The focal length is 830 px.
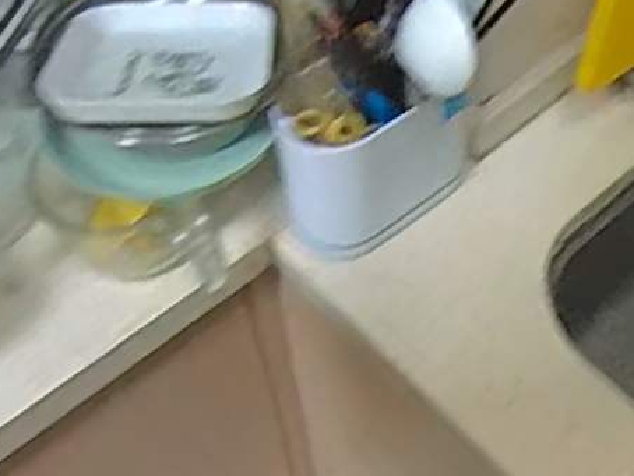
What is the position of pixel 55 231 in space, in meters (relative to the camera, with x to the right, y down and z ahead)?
(-0.205, -0.006, 0.663)

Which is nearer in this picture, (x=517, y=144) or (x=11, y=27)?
(x=11, y=27)

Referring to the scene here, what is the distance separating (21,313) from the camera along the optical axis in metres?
0.651

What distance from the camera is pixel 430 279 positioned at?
642 mm

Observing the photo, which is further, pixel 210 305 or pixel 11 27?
pixel 210 305

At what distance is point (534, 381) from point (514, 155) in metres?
0.205

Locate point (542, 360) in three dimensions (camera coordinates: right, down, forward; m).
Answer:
(0.164, 0.089, 0.601)

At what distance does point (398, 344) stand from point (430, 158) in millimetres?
143

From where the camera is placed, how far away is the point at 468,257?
64.5 centimetres

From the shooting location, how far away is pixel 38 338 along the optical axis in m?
0.638

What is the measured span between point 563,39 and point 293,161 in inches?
10.19

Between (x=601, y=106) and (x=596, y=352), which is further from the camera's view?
(x=596, y=352)

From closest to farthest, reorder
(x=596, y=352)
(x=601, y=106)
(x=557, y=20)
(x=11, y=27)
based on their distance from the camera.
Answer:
(x=11, y=27) < (x=557, y=20) < (x=601, y=106) < (x=596, y=352)

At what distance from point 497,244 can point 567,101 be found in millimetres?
168

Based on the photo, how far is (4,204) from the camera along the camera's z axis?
63.2cm

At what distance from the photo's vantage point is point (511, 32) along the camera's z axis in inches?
25.16

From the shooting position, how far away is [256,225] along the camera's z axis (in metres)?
0.690

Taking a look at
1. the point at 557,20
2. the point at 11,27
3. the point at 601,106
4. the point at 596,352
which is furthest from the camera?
the point at 596,352

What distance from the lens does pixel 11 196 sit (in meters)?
0.630

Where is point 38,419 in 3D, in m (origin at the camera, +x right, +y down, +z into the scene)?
(-0.200, 0.130, 0.616)

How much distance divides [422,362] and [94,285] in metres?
0.263

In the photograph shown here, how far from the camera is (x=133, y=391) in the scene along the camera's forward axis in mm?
741

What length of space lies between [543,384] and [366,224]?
0.570 ft
